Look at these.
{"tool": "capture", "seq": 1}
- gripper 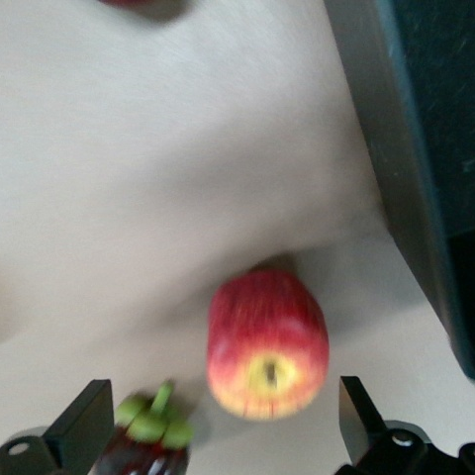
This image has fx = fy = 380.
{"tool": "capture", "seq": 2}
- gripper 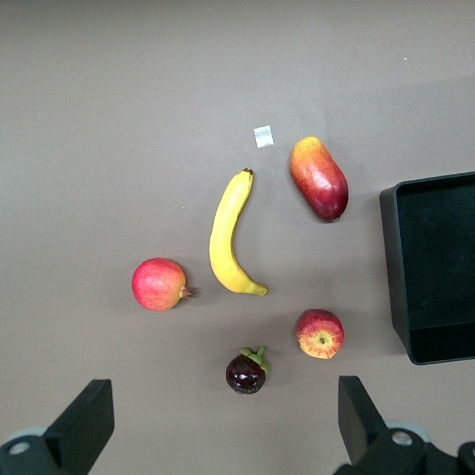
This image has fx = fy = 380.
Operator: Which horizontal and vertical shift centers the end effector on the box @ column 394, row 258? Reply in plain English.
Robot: Adjust 20.1 cm right and 0.9 cm up.
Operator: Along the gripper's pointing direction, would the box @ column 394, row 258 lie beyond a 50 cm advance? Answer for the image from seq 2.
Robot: no
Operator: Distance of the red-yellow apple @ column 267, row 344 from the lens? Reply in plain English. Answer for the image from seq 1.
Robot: The camera is 18.0 cm from the red-yellow apple @ column 267, row 344.
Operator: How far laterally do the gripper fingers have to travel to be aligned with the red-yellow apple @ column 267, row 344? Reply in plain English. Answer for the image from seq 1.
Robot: Estimate: 1.7 cm right.
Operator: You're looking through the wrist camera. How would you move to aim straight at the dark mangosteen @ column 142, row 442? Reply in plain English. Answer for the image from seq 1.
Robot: The offset is 5.8 cm left and 7.0 cm down.
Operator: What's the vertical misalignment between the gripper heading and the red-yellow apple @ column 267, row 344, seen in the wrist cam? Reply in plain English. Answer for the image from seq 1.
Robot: Just 1.3 cm up.
